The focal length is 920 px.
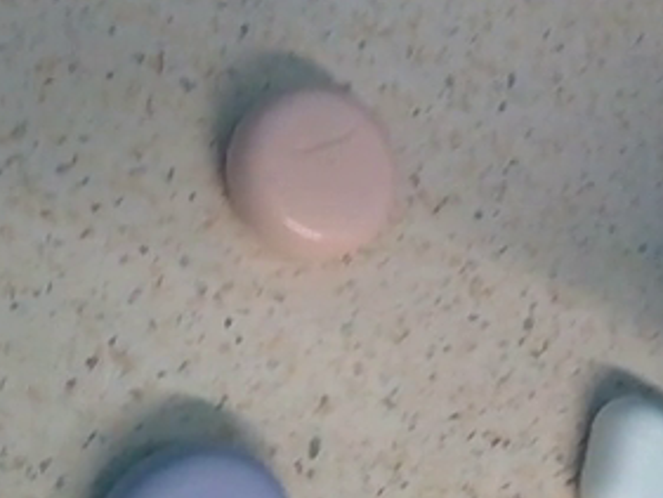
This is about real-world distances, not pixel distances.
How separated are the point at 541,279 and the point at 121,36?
15.4 cm

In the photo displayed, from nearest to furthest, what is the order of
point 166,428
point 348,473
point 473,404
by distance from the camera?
1. point 166,428
2. point 348,473
3. point 473,404

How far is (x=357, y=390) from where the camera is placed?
0.267 m

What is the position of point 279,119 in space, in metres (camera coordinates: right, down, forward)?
(-0.014, -0.035, 0.249)

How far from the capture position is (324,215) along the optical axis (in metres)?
0.250

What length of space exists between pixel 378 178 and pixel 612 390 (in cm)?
11.9

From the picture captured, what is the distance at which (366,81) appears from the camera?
0.286 metres

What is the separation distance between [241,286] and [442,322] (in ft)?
0.217

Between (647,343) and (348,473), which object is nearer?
(348,473)

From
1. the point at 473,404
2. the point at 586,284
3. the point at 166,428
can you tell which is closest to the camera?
the point at 166,428

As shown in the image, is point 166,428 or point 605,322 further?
point 605,322

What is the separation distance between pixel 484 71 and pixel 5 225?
0.162m

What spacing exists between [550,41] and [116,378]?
7.59 inches

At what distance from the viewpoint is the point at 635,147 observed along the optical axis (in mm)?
337

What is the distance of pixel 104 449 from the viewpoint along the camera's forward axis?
233 mm

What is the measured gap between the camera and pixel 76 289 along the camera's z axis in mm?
236

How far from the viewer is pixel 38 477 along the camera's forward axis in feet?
0.740

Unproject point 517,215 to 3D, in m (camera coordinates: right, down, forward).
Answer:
(0.063, -0.011, 0.305)

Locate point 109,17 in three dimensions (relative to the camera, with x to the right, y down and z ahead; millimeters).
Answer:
(-60, -63, 250)

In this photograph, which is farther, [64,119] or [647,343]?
[647,343]

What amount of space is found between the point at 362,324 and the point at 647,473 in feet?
0.337

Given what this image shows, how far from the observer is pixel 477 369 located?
0.288 meters

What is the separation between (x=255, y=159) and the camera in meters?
0.245
